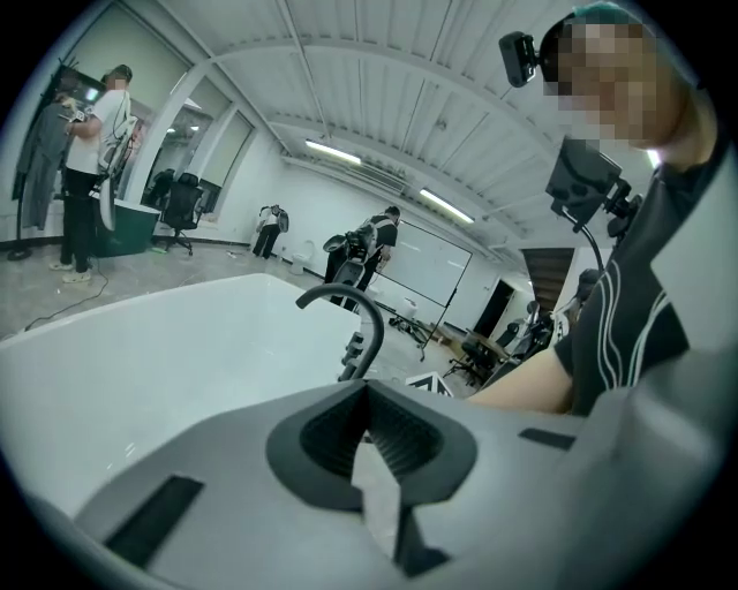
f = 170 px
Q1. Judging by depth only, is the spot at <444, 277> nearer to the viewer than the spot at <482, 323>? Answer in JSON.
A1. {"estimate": true}

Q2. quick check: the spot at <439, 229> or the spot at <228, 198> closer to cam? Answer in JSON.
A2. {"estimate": "spot at <228, 198>"}

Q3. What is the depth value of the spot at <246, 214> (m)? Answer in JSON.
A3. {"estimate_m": 3.32}

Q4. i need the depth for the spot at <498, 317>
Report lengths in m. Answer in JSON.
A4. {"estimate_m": 3.97}

